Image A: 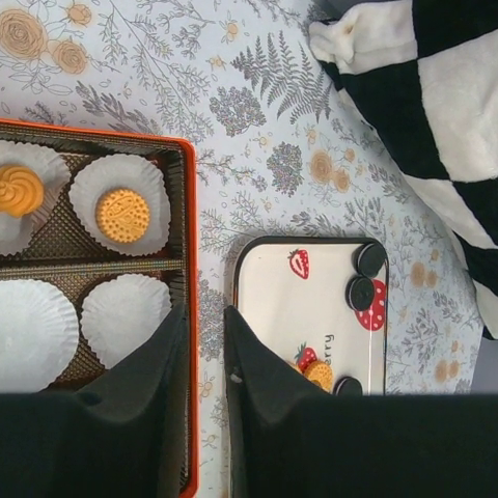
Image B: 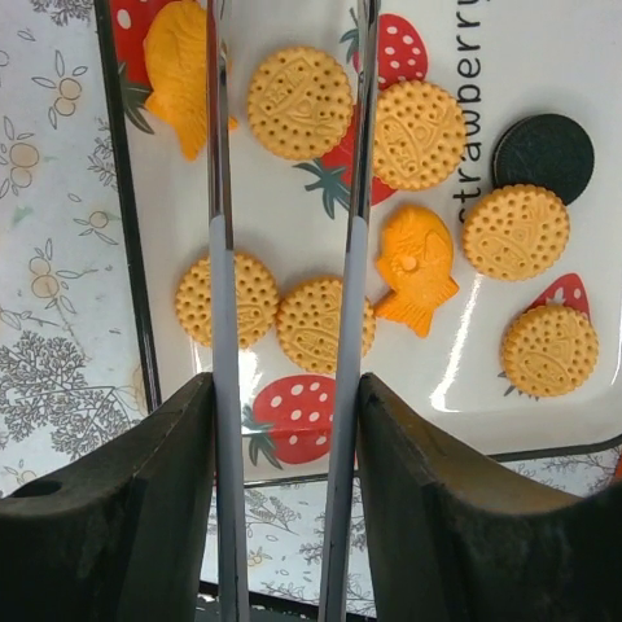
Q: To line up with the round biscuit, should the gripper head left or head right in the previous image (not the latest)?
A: left
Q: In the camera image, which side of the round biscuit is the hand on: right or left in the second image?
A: left
